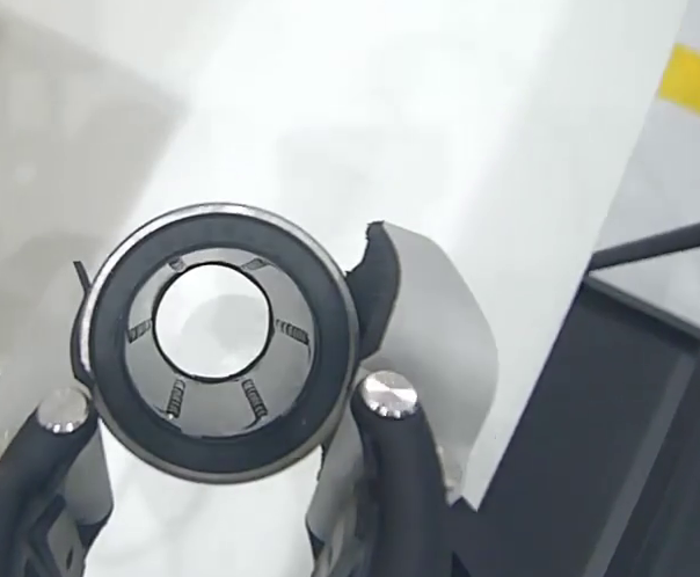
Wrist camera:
I wonder if the point at (498, 197) is further away from the camera than the point at (65, 572). Yes
What's the straight distance from the point at (498, 197) over to the point at (65, 572)? Reply in plain English. About 23.5 cm.
What's the distance to the point at (367, 129) from the camera position? Reply in plain English. Close to 26.0 cm.
